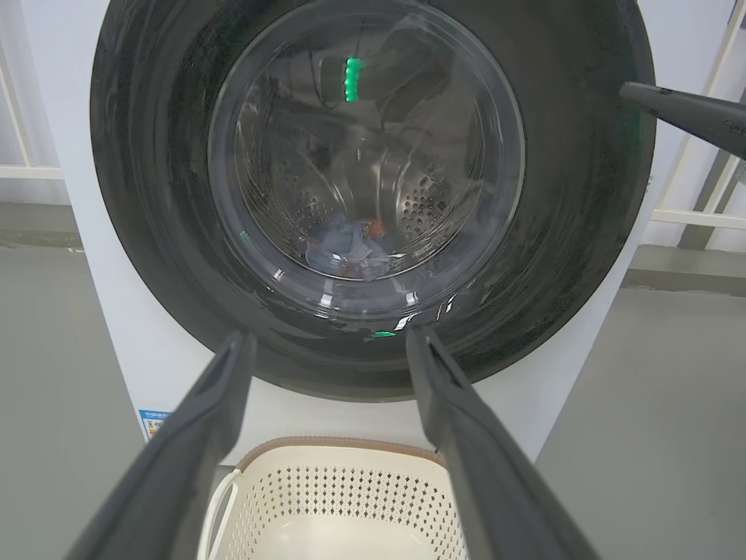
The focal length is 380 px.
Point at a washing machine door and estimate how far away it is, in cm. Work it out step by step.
Location: (158, 194)
Edges: (104, 200), (639, 200)
Apparent size = 639 - 104 = 535 px
Real size ≈ 45.2 cm
Distance from the camera = focal length × real size / apparent size = 380 × 45.2 / 535 = 32.1 cm
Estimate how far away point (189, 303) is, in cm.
38.6
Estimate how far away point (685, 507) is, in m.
0.539
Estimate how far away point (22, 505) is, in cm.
52.0
